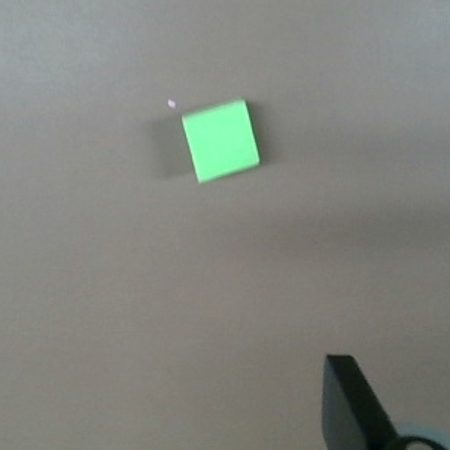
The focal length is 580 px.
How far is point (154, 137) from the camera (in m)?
0.59
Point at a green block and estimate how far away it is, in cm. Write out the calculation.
Position in the image: (221, 140)
Edges: (212, 107), (230, 174)
Span in pixels = √((230 − 212)² + (174 − 107)²) = 69 px
True span ≈ 6.3 cm
Distance = focal length × true span ÷ span in pixels = 580 × 6.3 ÷ 69 = 53.0 cm
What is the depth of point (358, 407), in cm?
12.3
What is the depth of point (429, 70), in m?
0.58
